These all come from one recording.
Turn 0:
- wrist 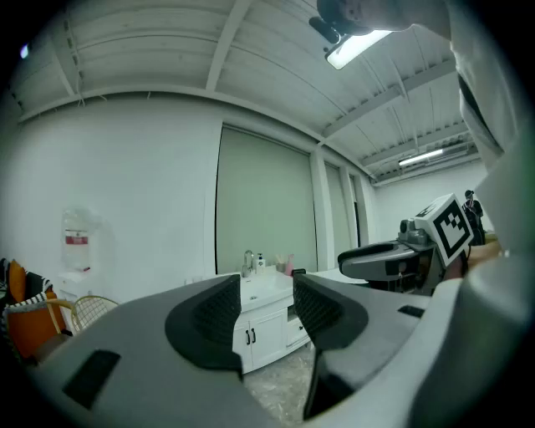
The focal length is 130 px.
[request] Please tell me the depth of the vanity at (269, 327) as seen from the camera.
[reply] 0.70 m
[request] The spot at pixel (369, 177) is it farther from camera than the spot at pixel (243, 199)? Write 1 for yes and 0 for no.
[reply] 1
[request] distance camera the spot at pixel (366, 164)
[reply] 2.72 m
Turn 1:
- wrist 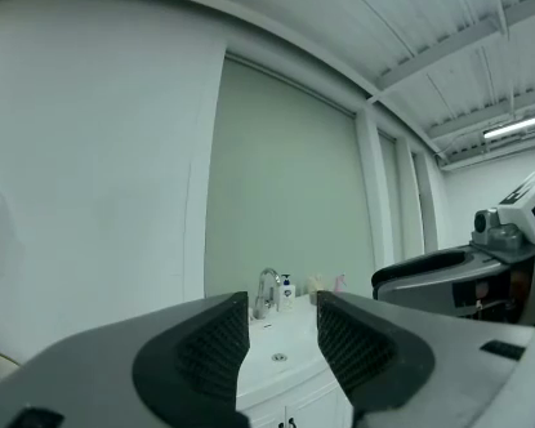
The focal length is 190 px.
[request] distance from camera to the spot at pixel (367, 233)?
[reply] 1.84 m
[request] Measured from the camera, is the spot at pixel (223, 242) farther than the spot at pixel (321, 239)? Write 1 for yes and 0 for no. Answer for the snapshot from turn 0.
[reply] 0
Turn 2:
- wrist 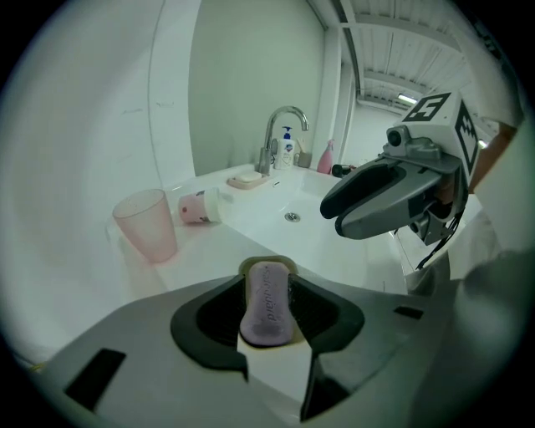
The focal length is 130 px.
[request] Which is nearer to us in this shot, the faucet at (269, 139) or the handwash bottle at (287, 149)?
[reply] the faucet
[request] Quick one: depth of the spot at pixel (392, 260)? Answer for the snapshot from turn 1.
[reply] 1.76 m
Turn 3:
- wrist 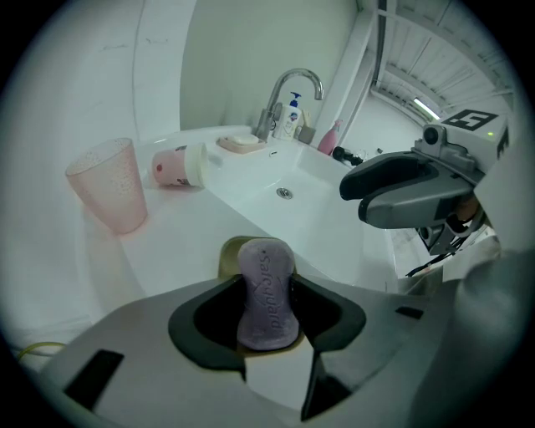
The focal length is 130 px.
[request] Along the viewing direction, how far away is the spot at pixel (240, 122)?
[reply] 0.51 m
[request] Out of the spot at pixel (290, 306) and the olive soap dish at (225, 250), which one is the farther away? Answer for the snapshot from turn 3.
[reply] the olive soap dish at (225, 250)
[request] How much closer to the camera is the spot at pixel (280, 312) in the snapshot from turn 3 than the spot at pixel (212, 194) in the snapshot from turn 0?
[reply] 1.03 m
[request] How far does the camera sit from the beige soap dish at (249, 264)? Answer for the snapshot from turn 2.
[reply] 0.16 m
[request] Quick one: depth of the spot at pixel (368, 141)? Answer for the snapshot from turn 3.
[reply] 2.97 m
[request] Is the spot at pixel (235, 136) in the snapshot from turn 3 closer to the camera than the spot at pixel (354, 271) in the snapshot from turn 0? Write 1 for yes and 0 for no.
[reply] 0
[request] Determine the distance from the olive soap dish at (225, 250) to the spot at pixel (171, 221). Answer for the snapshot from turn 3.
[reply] 0.09 m
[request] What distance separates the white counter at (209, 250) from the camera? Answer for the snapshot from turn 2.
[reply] 0.20 m
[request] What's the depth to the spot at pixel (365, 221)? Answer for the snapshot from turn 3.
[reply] 0.08 m
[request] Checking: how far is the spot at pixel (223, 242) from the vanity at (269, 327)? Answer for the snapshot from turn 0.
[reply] 0.87 m
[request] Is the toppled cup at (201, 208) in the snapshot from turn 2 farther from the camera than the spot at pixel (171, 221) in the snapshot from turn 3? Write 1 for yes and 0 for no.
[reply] 1
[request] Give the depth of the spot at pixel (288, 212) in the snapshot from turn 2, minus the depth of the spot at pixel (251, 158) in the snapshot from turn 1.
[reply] -0.71 m
